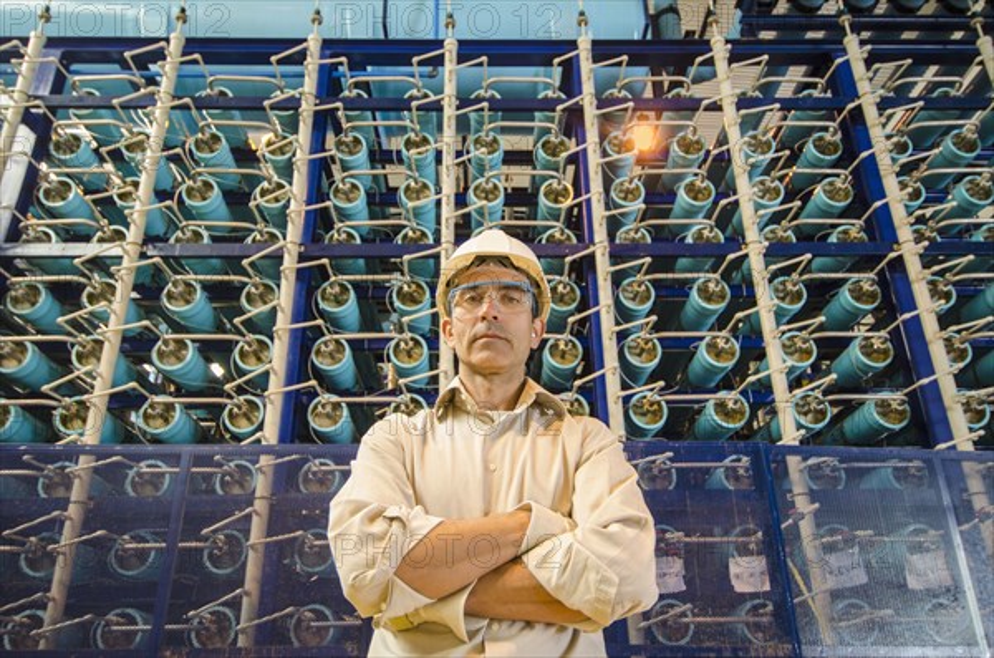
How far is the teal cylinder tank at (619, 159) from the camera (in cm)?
356.3
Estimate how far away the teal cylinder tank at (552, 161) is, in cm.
354.3
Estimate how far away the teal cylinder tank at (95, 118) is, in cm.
374.1
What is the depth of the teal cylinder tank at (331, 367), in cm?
298.4
